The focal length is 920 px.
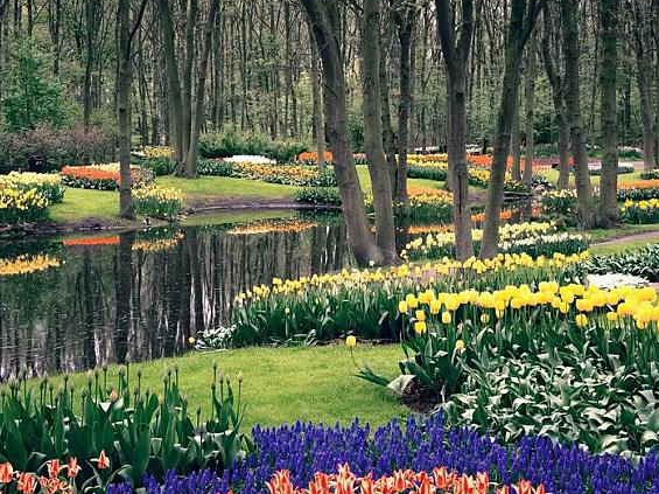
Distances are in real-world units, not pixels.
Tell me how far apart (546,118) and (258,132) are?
20.8m

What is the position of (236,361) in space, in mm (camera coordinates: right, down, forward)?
(-915, 1120, 9043)

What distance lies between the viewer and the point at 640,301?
260 inches

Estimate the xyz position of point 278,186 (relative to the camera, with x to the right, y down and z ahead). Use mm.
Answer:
(-2071, -2445, 37273)

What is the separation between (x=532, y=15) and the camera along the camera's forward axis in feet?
41.8

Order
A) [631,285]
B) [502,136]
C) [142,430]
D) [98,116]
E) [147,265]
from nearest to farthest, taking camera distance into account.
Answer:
[142,430] < [631,285] < [502,136] < [147,265] < [98,116]

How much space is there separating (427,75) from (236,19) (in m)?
12.5

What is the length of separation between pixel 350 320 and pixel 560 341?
3197 millimetres

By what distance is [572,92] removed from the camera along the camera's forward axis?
20.1 metres

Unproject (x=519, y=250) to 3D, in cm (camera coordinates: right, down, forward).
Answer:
(303, 6, 1477)

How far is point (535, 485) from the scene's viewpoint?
4.30 meters

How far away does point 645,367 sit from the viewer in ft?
20.0

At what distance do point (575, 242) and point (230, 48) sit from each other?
52973mm

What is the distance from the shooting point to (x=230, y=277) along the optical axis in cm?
1755

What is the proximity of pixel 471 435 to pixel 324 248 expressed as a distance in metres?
17.2

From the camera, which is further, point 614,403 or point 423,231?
point 423,231

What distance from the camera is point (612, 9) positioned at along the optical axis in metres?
18.8

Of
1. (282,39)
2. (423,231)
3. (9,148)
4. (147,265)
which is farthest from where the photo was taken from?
(282,39)

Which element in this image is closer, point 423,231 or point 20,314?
point 20,314

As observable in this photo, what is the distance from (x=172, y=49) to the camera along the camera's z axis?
1310 inches

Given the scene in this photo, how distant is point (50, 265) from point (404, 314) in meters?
11.5

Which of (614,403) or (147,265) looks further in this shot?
(147,265)

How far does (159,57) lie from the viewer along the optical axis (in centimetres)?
5644
